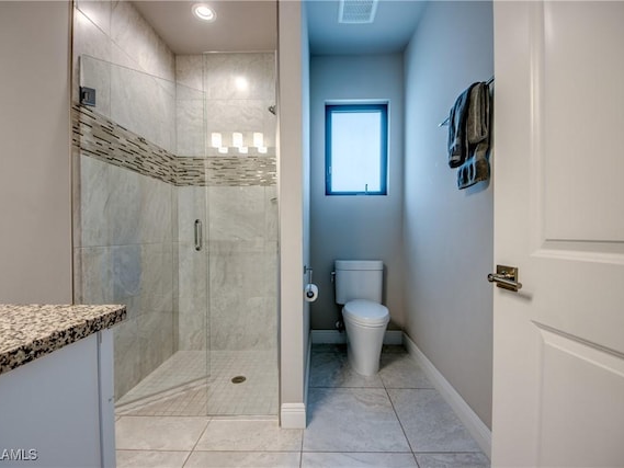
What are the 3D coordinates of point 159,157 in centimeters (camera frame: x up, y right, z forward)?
(60, -118, 207)

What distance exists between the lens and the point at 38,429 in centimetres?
44

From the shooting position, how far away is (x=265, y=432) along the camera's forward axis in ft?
4.60

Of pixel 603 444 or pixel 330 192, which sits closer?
pixel 603 444

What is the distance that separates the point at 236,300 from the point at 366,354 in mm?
1098

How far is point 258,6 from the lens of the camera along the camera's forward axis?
1761 mm

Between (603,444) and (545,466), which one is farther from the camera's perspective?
(545,466)

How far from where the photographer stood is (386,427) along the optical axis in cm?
144

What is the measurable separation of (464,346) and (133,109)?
255cm

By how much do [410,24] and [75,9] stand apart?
7.42 feet

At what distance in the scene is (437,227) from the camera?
6.00 ft

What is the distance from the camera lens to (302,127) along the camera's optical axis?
142cm

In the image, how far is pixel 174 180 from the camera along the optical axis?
7.13 feet

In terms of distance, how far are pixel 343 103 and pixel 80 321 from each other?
2.68m

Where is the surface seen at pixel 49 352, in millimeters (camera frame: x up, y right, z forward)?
(-200, -442, 450)

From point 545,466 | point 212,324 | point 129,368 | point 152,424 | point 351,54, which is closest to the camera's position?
point 545,466

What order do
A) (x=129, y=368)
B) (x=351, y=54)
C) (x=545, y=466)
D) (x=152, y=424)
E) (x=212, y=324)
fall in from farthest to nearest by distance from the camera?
(x=351, y=54), (x=212, y=324), (x=129, y=368), (x=152, y=424), (x=545, y=466)

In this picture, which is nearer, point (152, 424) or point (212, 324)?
point (152, 424)

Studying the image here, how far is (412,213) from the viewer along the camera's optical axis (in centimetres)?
230

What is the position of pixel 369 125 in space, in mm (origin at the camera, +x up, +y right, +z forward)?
(1094, 574, 2677)

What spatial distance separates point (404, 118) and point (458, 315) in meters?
1.85

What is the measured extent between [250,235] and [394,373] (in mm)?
1540

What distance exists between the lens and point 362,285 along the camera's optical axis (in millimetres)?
2413
